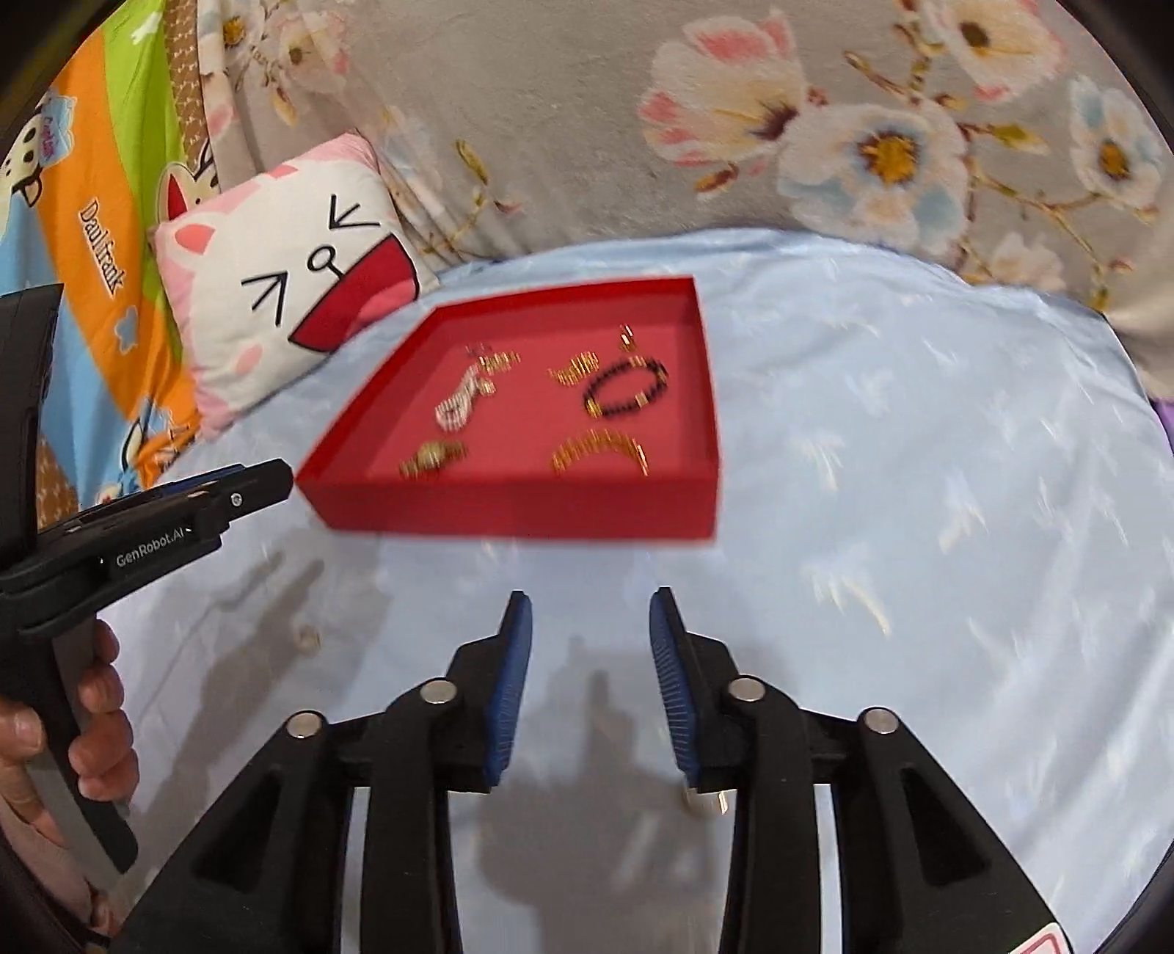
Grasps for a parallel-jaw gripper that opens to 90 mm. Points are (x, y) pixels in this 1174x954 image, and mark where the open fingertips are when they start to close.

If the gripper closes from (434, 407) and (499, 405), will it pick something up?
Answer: Yes

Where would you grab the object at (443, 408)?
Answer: [[437, 442], [486, 375]]

